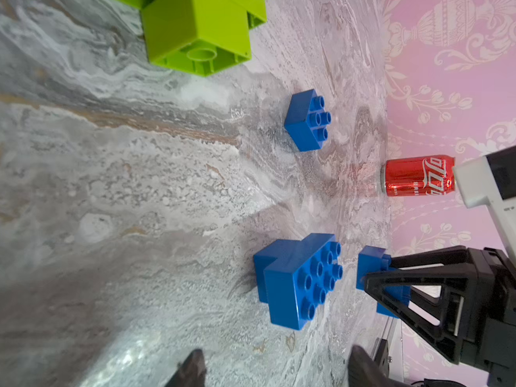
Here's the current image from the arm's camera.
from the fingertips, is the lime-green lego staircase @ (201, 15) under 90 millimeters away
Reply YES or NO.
NO

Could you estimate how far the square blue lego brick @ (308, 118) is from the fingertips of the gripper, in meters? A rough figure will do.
0.15 meters

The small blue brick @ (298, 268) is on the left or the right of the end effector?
right

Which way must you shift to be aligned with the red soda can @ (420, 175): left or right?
right

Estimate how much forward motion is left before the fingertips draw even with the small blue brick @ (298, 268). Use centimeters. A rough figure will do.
5 centimeters

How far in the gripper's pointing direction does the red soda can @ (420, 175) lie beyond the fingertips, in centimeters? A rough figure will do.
37 centimeters

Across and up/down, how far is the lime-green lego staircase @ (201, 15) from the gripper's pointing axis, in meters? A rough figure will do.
0.03 meters to the left; 0.10 meters up

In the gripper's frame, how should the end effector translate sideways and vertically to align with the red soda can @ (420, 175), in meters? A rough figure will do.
0.24 meters to the right; 0.07 meters down

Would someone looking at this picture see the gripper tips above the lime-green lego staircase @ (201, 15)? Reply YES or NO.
NO

